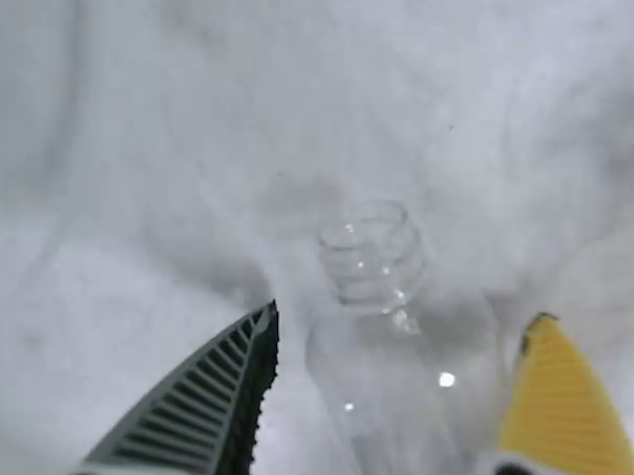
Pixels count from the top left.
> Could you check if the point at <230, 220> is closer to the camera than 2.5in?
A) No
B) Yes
A
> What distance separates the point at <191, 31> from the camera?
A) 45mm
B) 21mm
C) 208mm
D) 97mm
D
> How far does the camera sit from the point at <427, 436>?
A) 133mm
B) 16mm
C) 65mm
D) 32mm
A
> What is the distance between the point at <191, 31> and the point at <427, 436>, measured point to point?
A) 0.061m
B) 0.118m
B
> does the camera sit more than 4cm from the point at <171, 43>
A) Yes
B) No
A
